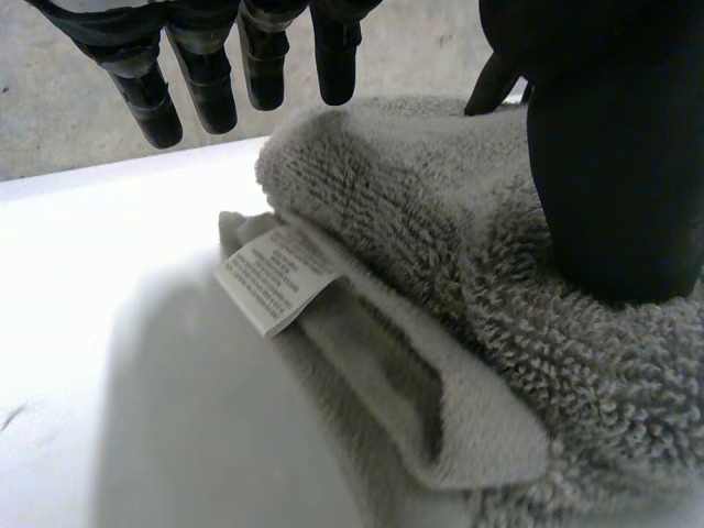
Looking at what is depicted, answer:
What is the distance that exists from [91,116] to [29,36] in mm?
96

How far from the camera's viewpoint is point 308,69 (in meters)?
0.64

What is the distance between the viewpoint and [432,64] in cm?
72.8

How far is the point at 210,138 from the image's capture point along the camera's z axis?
0.61m

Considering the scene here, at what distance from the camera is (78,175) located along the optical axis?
51.1 centimetres

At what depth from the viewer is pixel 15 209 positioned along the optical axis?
394 millimetres

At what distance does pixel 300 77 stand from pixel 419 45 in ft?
0.70

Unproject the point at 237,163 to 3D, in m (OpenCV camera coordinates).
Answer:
(-0.131, -0.118, 0.487)

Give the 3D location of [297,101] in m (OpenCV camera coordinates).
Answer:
(-0.083, -0.249, 0.647)

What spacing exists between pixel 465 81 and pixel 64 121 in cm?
62.6

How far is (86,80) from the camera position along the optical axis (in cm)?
52.4

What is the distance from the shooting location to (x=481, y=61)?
0.77 metres

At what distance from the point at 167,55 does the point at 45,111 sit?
0.16m

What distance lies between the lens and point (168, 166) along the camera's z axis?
19.71 inches

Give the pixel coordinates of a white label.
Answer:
(275, 281)
